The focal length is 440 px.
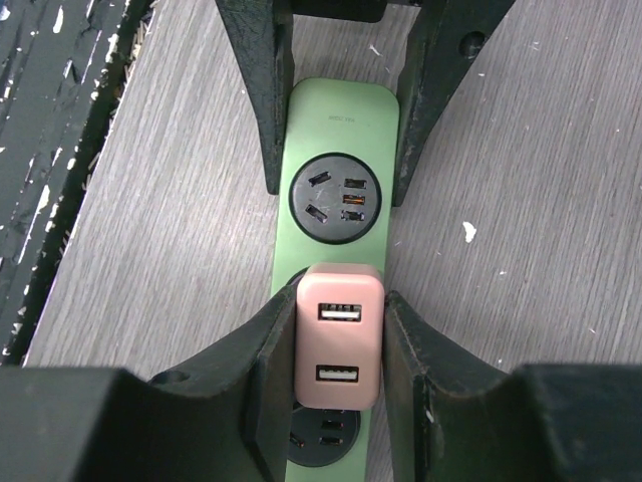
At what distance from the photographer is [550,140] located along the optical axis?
220mm

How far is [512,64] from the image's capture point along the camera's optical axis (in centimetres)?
22.3

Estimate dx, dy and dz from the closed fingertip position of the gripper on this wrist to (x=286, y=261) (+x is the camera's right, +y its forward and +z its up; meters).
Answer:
(-0.019, 0.023, 0.012)

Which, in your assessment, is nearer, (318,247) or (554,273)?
(318,247)

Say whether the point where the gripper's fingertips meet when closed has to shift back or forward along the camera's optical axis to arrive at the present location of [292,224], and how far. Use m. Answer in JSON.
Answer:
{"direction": "forward", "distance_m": 0.023}

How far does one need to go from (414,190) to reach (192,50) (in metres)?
0.135

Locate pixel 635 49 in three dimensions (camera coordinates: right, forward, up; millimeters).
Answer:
(169, 221, 102)

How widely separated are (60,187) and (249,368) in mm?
192

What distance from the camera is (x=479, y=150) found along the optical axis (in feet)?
0.723

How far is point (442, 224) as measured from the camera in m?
0.219

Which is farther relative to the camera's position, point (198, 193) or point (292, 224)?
point (198, 193)

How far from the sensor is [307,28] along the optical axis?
0.743 feet

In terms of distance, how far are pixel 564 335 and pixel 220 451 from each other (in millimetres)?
206

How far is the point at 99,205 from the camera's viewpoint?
224 mm

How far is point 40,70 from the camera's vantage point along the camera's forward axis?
228 millimetres

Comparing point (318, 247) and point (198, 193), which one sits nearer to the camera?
point (318, 247)

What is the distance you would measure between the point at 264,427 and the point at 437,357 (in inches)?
1.51

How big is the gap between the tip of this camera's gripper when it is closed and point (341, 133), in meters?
0.068

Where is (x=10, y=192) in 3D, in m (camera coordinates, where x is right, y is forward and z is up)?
(-0.155, 0.225, 0.024)

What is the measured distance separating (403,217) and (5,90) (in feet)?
0.695

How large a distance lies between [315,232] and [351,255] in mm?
17

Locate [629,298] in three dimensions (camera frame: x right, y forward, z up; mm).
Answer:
(160, 214, -30)

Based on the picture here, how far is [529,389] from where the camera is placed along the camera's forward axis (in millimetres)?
36

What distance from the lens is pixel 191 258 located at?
8.71 inches

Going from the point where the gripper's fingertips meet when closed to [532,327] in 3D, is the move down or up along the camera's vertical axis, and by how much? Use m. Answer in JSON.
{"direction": "down", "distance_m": 0.024}
